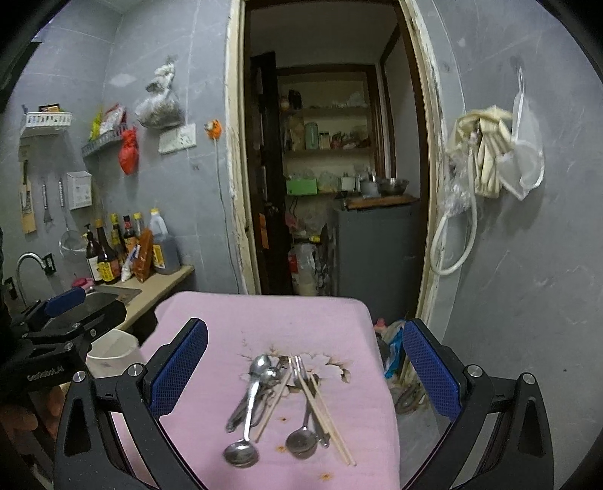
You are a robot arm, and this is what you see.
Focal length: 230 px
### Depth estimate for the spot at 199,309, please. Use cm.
50.7 cm, roughly.

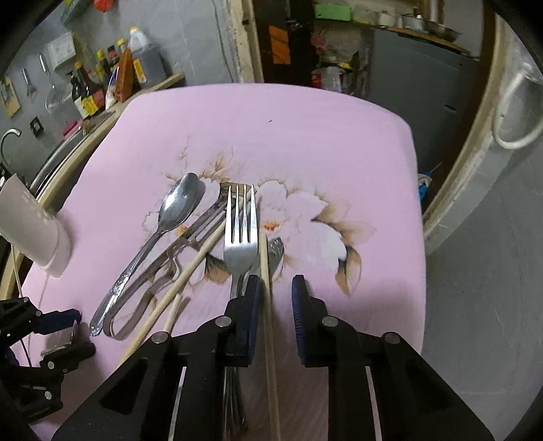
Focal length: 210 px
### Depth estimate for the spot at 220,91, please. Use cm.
25.4 cm, roughly.

